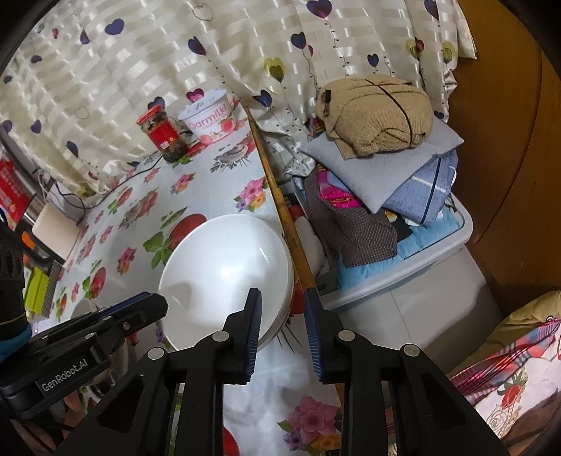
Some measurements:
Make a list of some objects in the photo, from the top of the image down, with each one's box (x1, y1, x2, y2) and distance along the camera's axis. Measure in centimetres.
1. brown knitted sweater: [316, 75, 433, 159]; 34.8 cm
2. glass jar: [137, 104, 189, 163]; 33.9 cm
3. gray pillow: [307, 118, 464, 213]; 42.0 cm
4. blue folded fabric: [382, 149, 458, 224]; 41.3 cm
5. dark checkered cloth: [304, 168, 397, 267]; 47.9 cm
6. blue folded fabric: [327, 170, 352, 194]; 52.0 cm
7. white plastic tub: [317, 196, 473, 312]; 45.2 cm
8. blue folded fabric: [337, 208, 461, 291]; 45.8 cm
9. white bowl: [159, 214, 293, 350]; 17.6 cm

